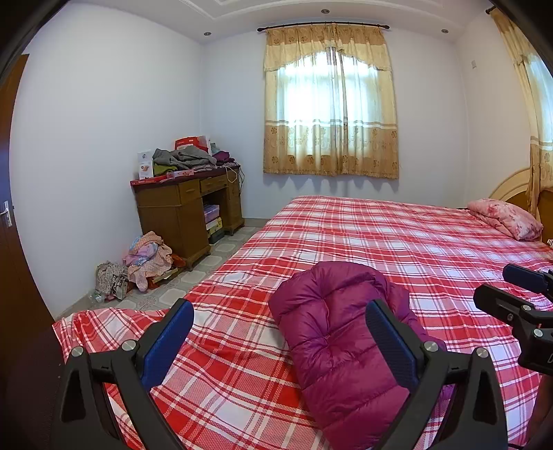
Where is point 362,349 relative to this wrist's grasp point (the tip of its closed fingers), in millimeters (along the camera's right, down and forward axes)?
(109, 107, 101)

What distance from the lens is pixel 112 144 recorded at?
1226 mm

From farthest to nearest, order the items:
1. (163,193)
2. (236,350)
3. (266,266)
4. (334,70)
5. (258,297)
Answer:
1. (334,70)
2. (163,193)
3. (266,266)
4. (258,297)
5. (236,350)

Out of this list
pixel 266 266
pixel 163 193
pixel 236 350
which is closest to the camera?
pixel 236 350

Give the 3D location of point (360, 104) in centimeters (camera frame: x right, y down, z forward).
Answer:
(86.3, -140.0, 178.0)

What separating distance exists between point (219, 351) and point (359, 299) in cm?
24.6

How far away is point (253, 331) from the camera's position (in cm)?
36.1

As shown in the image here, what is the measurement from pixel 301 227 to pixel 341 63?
208.1 centimetres

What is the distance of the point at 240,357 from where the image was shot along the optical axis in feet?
1.01

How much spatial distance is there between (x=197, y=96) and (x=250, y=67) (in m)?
0.75

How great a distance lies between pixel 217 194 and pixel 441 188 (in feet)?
8.27

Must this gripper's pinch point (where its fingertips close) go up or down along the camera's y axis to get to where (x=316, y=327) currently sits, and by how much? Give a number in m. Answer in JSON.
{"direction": "down", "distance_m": 0.095}

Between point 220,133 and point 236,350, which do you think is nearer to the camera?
point 236,350

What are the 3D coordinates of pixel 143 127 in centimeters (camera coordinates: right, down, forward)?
(-126.8, -105.0, 150.2)

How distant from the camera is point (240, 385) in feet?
0.86

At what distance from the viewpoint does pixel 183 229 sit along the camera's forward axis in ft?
5.20

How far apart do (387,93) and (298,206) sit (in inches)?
68.36

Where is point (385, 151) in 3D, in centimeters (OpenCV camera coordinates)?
(112.0, -91.3, 188.8)

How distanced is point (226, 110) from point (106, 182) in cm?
163.2

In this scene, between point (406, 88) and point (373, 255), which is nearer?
point (373, 255)

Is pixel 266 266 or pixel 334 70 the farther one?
pixel 334 70

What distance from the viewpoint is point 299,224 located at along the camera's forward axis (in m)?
0.93

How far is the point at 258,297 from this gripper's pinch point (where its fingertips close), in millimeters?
340

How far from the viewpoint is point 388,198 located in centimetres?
210.8

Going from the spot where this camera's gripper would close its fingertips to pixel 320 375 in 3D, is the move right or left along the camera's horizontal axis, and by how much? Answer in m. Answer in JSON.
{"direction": "right", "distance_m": 0.053}

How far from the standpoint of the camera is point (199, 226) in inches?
69.87

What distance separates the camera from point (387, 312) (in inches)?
3.47
